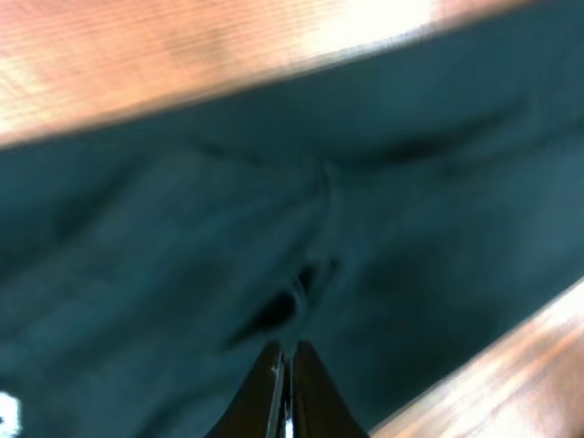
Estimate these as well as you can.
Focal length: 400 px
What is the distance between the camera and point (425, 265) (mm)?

242 millimeters.

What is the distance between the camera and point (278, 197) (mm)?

200 millimeters.

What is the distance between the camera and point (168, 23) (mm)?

173 millimeters.

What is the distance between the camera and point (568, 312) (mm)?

306 millimeters.

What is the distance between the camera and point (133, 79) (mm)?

169 millimeters.

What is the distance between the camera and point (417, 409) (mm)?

249 millimeters.

